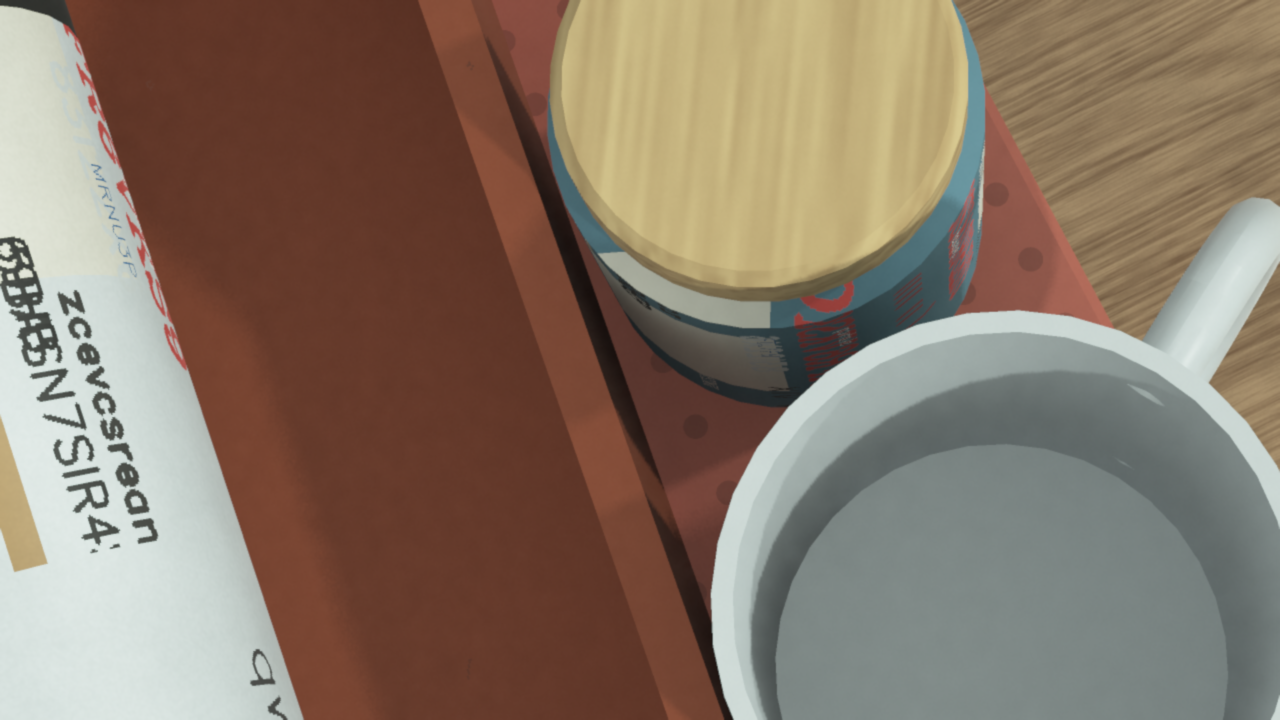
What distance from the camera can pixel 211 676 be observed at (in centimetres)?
43.6

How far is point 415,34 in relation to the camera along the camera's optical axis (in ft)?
1.863

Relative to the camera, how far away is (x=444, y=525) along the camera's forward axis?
0.552 metres

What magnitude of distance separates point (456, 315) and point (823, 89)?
0.120 meters

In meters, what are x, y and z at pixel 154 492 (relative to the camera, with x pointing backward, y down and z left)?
(-0.441, 0.018, 0.067)

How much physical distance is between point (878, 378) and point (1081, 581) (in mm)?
102

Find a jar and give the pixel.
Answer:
(771, 175)

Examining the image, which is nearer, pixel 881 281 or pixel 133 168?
pixel 881 281

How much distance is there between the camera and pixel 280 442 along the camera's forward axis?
0.557 meters

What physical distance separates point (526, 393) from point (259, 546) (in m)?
0.054

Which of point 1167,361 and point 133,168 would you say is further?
point 133,168

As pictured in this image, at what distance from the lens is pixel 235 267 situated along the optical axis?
563 millimetres

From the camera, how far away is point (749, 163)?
18.00 inches

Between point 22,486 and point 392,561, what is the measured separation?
0.132m

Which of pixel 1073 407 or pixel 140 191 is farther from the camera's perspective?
pixel 140 191

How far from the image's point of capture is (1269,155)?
1176 millimetres

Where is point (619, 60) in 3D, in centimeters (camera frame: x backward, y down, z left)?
(-46.2, -4.4, 0.3)

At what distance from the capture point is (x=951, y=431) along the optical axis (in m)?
0.524
